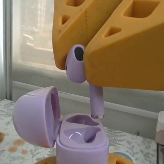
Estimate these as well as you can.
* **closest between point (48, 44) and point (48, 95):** point (48, 95)
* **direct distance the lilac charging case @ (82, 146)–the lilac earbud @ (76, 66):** 0.031 m
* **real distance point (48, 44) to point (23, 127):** 0.875 m
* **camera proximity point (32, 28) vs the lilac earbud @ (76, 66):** the lilac earbud @ (76, 66)
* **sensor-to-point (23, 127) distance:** 0.072 m
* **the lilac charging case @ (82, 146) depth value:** 0.067 m
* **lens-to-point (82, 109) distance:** 0.934 m
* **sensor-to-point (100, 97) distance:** 0.086 m
